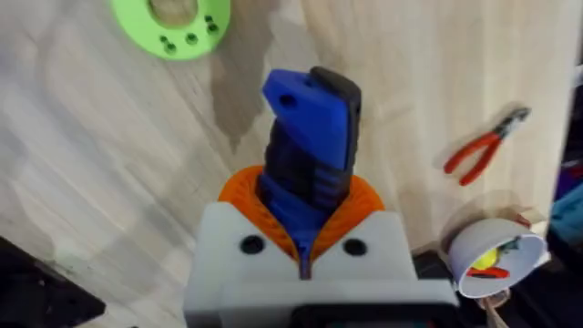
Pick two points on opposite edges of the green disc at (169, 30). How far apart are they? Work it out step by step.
Physical size ≈ 7.9 cm
Opposite edges: (124, 30), (226, 30)
Apparent size = 226 − 124 = 102 px
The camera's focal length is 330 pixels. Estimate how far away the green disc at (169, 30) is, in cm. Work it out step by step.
Depth = focal length × physical size ÷ apparent size = 330 × 7.9 ÷ 102 = 25.6 cm
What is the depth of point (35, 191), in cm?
33.7
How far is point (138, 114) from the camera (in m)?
0.320
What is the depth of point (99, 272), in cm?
42.1
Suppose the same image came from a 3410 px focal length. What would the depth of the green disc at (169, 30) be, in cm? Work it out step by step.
Depth = focal length × physical size ÷ apparent size = 3410 × 7.9 ÷ 102 = 264.1 cm
